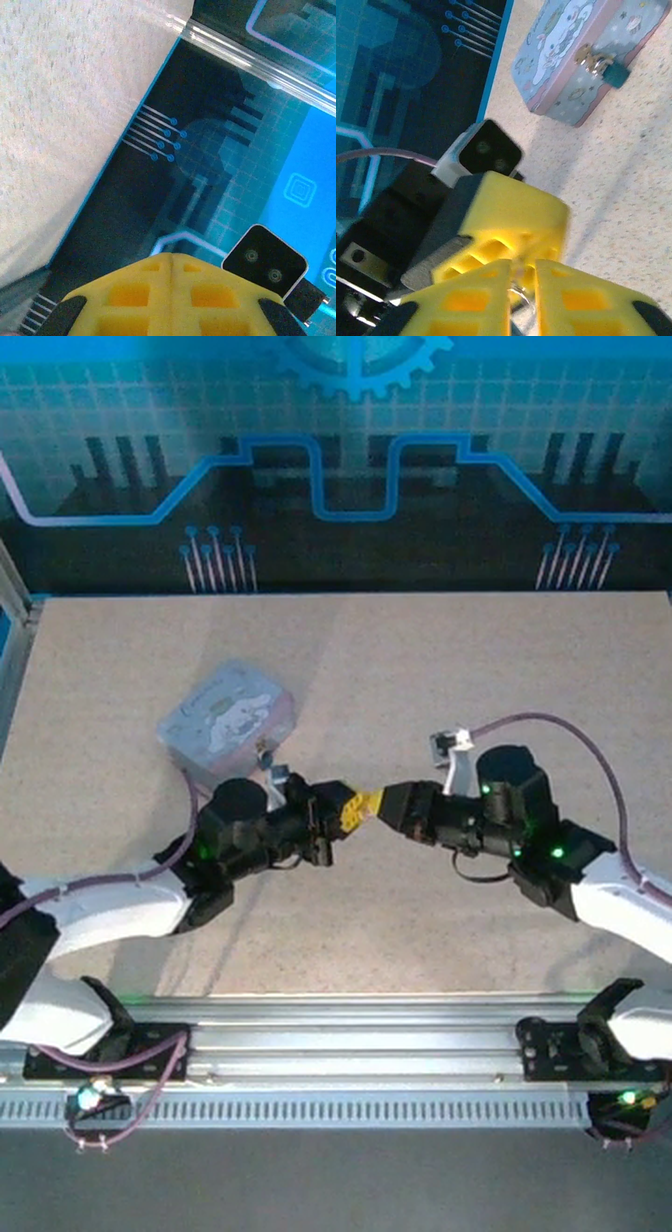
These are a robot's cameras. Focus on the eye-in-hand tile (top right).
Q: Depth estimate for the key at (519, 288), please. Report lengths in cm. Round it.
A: 11 centimeters
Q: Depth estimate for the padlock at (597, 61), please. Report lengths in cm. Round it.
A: 29 centimeters
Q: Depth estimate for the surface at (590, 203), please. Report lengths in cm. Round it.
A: 32 centimeters
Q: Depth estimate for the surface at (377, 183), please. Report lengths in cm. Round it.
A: 67 centimeters
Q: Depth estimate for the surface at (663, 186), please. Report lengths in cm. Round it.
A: 24 centimeters
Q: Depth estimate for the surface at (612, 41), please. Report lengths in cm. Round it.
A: 28 centimeters
